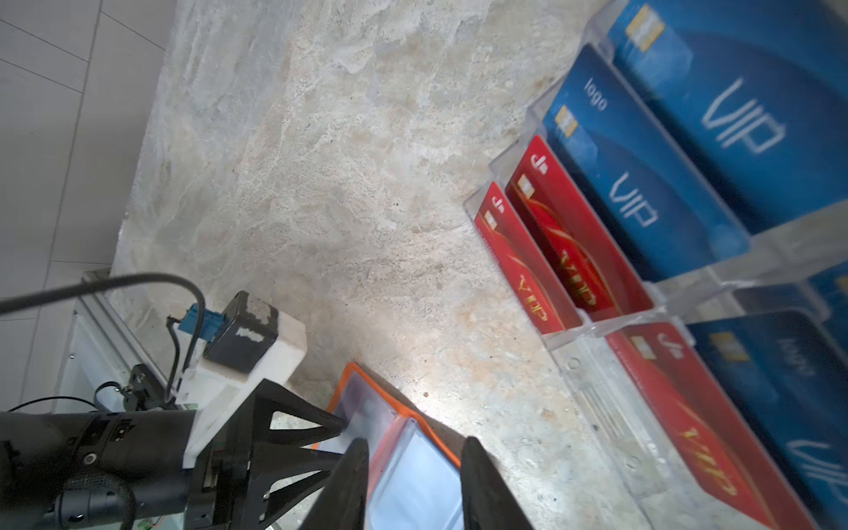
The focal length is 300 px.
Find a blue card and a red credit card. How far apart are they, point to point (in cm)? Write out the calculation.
Blue card: at (675, 230), depth ≈ 10.8 cm
Red credit card: at (534, 282), depth ≈ 17.1 cm
Difference across the image ≈ 3.1 cm
Depth difference = 17.1 − 10.8 = 6.3 cm
Total distance = √(difference across the image² + depth difference²) = √(3.1² + 6.3²) = 7.0 cm
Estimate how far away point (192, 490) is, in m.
0.154
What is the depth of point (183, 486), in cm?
17.2
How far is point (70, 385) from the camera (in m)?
0.513
